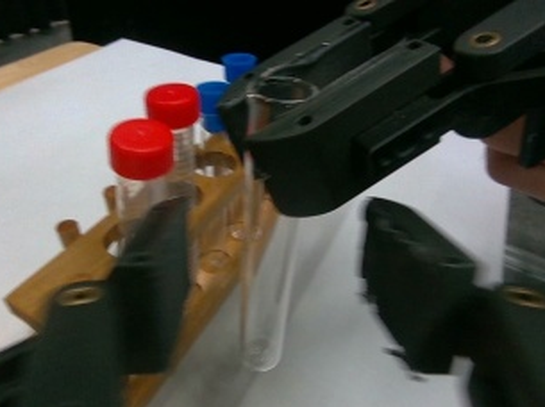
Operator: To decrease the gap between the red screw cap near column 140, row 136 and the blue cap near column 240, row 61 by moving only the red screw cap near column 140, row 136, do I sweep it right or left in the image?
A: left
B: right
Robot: B
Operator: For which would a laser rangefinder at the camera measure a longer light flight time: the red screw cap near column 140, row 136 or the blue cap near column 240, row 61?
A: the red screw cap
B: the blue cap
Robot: B
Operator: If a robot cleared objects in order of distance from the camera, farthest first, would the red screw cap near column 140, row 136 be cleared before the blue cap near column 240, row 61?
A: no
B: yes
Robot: A
